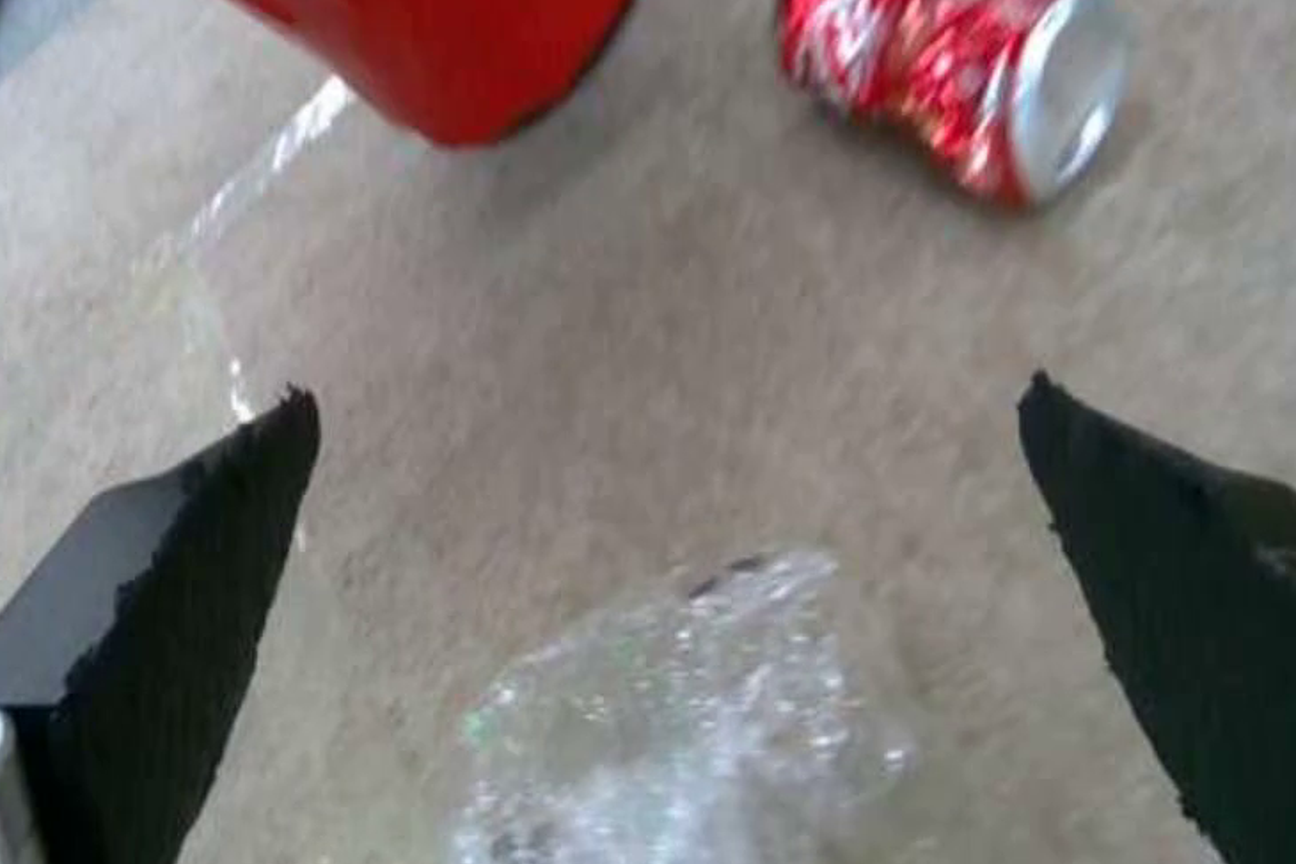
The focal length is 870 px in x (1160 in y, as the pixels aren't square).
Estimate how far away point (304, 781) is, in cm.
32.2
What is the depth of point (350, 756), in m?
0.319
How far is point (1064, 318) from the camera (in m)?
0.291
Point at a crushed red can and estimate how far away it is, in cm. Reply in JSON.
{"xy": [1009, 75], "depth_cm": 30.7}
